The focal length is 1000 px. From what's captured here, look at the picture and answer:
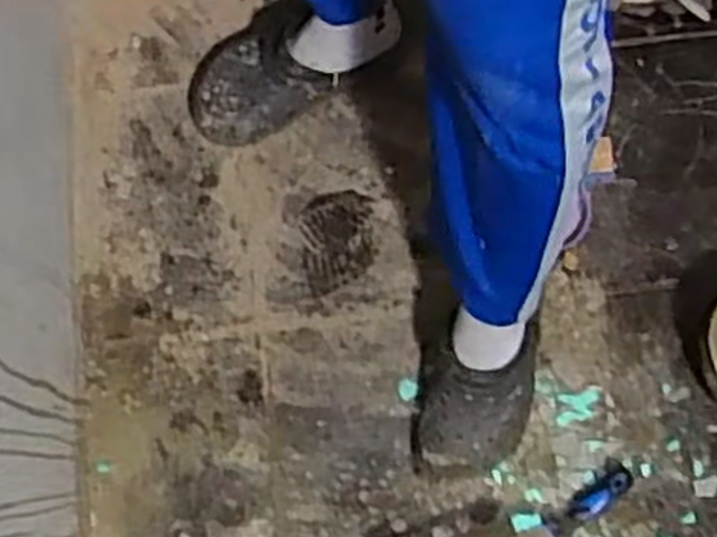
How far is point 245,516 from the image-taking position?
1102 millimetres

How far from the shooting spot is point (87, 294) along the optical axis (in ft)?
3.756

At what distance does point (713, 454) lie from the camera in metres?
1.137

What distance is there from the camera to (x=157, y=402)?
1.122m

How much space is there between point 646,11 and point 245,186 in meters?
0.520

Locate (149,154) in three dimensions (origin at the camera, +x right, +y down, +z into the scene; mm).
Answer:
(-252, -135, 1191)

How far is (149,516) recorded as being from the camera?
110.0cm

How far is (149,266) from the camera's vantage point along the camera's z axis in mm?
1159

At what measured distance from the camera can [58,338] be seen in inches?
39.52

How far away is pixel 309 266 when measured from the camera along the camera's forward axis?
116.5 cm

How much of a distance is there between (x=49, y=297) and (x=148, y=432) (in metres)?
0.207

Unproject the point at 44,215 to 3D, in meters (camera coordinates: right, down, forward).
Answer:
(-0.325, -0.054, 1.023)

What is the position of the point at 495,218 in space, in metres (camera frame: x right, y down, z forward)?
(0.118, -0.043, 0.881)

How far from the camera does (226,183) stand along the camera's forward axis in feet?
3.873
